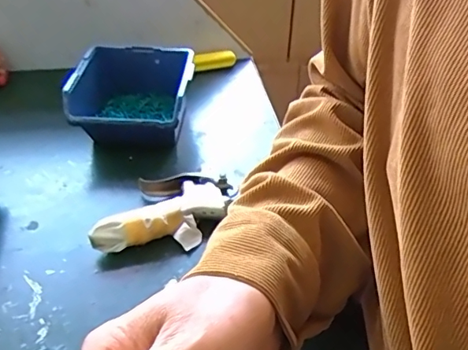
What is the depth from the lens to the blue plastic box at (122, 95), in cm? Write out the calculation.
Edges: (62, 96), (185, 96)
Physical size across the line of sight ≈ 13.2 cm
Size in pixels = 185 − 62 = 123 px
Focal length ≈ 500 px
Distance from the camera = focal length × physical size / size in pixels = 500 × 13.2 / 123 = 53.7 cm
